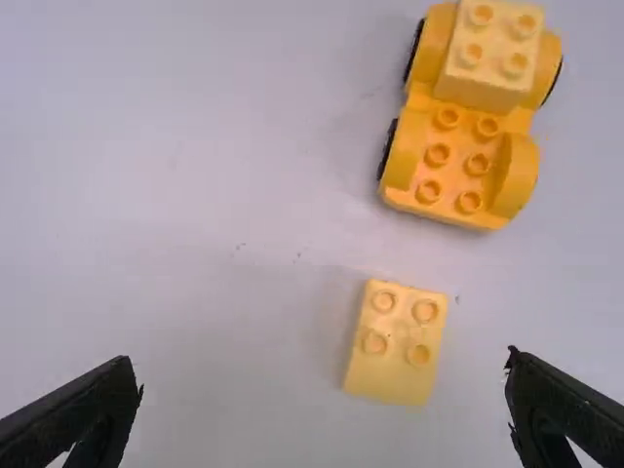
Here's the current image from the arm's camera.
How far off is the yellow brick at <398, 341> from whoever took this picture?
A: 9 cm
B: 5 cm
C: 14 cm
C

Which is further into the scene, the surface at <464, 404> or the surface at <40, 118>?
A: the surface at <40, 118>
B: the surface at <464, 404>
A

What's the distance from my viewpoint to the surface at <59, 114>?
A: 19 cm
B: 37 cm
A

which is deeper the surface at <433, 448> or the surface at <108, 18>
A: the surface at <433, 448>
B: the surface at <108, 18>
B

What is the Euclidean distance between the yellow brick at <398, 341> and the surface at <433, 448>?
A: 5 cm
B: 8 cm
A

